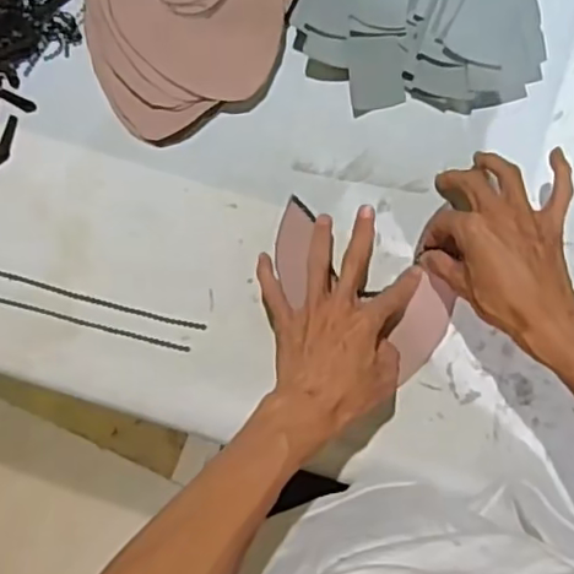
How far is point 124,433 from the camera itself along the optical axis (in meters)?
1.486

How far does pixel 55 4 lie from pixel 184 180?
217 millimetres

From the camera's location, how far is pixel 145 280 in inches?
26.30

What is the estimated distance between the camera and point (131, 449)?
4.887 feet

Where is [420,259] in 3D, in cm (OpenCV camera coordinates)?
(11.5, -2.7, 63.8)

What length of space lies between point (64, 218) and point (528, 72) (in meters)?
0.442

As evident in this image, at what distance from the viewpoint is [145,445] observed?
1.489 m

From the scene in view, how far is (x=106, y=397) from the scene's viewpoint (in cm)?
66.0

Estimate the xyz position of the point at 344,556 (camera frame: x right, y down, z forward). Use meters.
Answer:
(0.035, 0.171, 0.488)

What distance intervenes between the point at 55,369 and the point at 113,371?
5.3cm

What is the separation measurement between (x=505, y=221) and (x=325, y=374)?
17.6 centimetres

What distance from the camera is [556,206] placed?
557mm

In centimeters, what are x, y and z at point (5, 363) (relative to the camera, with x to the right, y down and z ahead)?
(-25.7, 6.7, 65.7)

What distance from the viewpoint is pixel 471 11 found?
0.588m

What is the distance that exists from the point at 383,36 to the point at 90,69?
280mm

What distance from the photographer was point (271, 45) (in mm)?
631

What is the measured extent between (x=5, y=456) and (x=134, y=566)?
4.172 feet

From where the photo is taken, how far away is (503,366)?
641 millimetres
